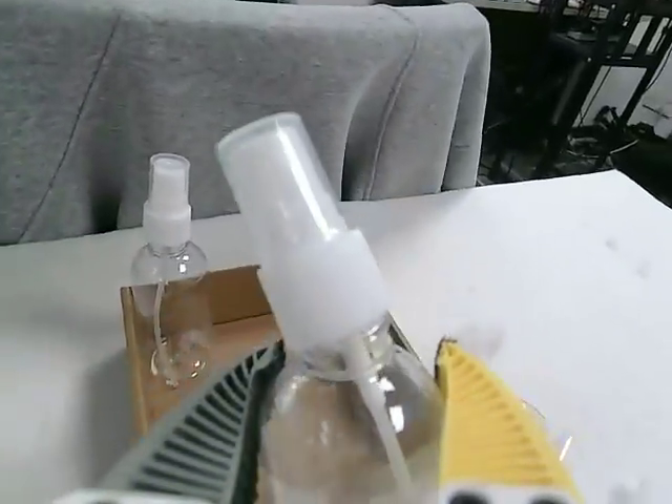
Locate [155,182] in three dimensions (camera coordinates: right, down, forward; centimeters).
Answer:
(-8.3, -3.2, 21.6)

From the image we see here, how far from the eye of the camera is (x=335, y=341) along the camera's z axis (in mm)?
121

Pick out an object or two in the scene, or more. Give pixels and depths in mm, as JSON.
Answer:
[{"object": "bottle", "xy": [327, 316], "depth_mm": 120}]

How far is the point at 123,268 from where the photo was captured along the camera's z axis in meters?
0.38

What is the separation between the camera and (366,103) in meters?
0.43

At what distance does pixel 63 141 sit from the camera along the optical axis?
13.33 inches

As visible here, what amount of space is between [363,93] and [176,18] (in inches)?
6.74

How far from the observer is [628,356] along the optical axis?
37.9 cm

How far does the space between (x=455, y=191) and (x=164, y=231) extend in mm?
395

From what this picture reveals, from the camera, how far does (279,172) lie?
118 millimetres

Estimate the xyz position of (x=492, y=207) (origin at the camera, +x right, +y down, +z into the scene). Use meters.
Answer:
(0.173, -0.051, 0.531)

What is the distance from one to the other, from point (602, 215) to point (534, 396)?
0.30 meters

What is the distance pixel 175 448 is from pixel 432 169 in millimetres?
445

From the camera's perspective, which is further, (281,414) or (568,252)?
(568,252)

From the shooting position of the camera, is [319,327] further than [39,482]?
No

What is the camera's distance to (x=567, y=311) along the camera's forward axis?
0.41m

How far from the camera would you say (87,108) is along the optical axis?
1.073 ft
